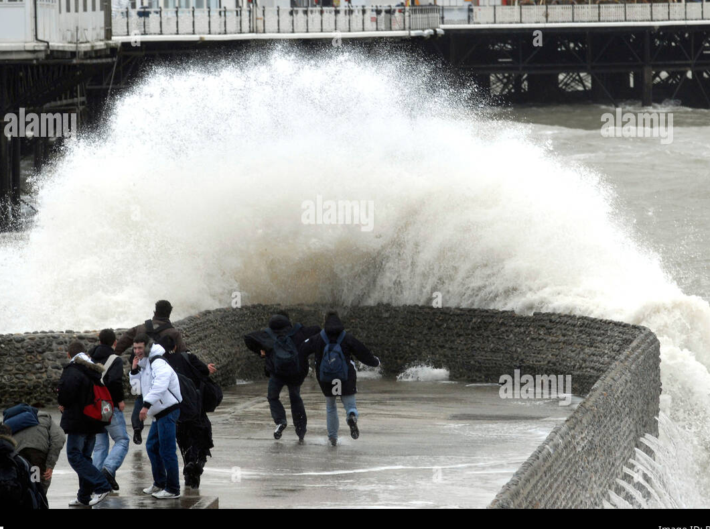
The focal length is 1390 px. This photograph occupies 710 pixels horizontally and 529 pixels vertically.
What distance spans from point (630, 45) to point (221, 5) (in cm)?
1706

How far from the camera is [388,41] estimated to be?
4688cm

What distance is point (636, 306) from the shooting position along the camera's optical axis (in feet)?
60.7

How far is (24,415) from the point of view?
875 cm

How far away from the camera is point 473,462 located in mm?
11781

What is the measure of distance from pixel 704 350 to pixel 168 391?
1044cm

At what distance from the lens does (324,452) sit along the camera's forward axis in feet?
39.5

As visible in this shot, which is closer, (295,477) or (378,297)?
(295,477)

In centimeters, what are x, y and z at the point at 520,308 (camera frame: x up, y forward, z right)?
(-62, 1954, 232)

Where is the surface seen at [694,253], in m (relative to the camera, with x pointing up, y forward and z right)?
(0.25, 30.83, 7.52)

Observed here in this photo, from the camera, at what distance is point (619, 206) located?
37.1 meters

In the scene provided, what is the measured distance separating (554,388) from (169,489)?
24.3 ft

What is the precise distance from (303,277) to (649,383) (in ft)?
26.7

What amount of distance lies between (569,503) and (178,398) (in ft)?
9.38

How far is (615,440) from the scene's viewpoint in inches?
471

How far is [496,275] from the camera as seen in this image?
20423 mm

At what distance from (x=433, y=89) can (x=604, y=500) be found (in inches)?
1728

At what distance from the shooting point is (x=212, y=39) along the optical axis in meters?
41.0

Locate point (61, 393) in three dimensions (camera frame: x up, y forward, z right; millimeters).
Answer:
(-871, 9380, -1988)

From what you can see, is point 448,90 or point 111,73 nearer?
point 111,73
